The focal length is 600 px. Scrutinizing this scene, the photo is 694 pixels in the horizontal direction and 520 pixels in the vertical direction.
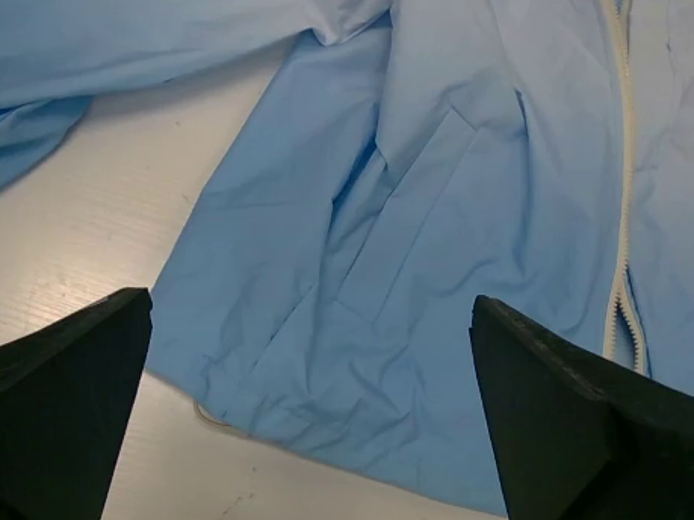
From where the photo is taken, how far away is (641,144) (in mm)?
454

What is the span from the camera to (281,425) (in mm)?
350

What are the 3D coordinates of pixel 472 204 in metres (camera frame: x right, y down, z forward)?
(0.086, -0.038, 0.409)

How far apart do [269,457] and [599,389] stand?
316mm

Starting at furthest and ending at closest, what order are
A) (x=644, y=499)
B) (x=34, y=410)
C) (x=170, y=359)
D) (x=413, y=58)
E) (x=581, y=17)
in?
(x=581, y=17) > (x=413, y=58) > (x=170, y=359) > (x=34, y=410) > (x=644, y=499)

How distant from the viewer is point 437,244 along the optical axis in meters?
0.393

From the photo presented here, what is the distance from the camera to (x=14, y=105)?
1.190 feet

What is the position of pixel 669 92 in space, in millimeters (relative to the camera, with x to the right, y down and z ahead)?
(254, -132, 467)

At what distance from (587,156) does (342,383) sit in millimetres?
244

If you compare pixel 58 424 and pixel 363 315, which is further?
pixel 363 315

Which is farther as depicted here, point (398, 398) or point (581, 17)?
point (581, 17)

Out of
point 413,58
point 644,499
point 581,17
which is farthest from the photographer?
point 581,17

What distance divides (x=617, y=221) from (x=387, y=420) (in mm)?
219

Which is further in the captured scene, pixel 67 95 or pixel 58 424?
pixel 67 95

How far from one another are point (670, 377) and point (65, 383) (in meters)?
0.420

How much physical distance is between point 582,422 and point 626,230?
15.36 inches

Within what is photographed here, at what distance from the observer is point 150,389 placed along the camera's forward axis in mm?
367

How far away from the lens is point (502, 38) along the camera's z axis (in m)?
0.452

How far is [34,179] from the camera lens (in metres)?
0.379

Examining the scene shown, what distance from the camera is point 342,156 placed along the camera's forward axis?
1.312 ft

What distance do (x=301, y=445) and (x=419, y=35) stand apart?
0.896ft

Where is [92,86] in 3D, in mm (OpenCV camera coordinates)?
(-164, -112, 374)

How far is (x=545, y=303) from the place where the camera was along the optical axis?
0.409 m
